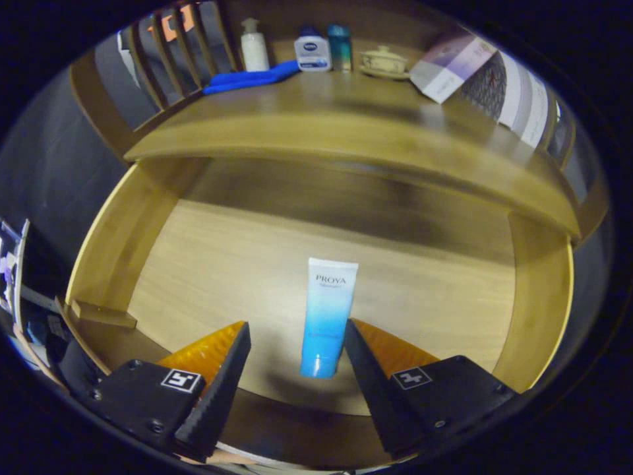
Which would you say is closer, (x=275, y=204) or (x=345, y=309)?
(x=345, y=309)

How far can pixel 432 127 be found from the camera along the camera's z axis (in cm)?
13.8

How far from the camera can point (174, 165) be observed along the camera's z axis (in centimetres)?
23.8

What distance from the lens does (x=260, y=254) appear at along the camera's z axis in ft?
0.73

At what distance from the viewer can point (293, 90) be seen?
19.8cm

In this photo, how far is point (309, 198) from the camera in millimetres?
256

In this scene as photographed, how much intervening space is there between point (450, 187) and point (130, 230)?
0.33 m

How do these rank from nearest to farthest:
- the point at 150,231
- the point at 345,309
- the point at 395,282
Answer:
the point at 345,309 < the point at 395,282 < the point at 150,231

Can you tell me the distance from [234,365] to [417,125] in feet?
0.77

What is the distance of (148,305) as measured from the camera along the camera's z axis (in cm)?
18.9

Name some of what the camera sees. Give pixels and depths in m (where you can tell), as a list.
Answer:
- white-and-blue bottle [312, 50]
- countertop [345, 125]: 0.137 m
- lidded ceramic dish [383, 62]
- teal can [339, 46]
- white pump bottle [254, 46]
- white-and-blue tube [327, 316]: 0.165 m

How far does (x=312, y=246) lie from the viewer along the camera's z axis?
0.22 metres

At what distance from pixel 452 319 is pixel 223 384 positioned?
212mm

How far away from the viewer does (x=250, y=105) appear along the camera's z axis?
0.18 metres

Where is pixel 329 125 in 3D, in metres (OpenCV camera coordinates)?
(0.011, -0.096, 0.138)

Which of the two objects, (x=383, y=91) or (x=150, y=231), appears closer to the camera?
(x=383, y=91)

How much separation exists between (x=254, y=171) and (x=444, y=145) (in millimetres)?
250

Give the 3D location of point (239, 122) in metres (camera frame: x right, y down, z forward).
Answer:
(-0.067, -0.121, 0.155)
